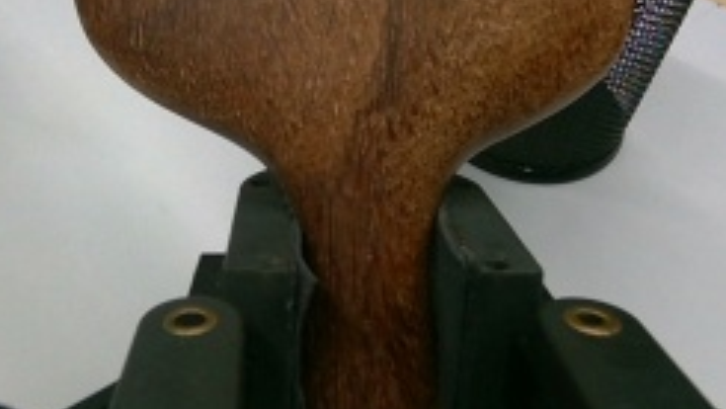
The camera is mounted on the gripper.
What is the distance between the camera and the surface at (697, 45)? Around 0.327 m.
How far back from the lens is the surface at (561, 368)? Around 0.064 m.
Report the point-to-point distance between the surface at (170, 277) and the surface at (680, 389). Around 0.177 m.
